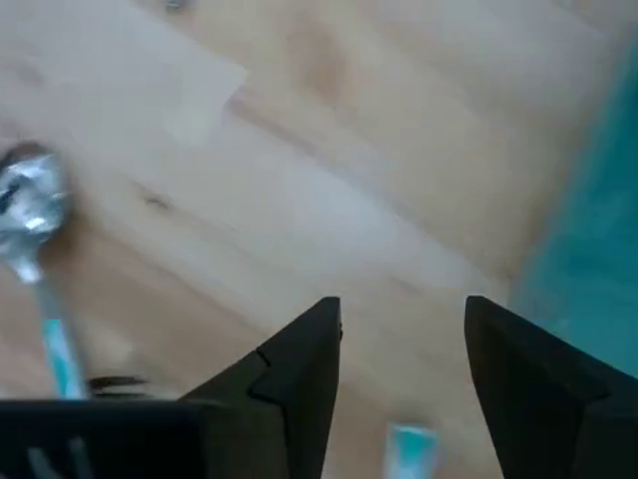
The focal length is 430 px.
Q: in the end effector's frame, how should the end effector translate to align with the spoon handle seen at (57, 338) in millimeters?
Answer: left by 143 millimetres; down by 48 millimetres
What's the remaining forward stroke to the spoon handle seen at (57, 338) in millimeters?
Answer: 62 millimetres
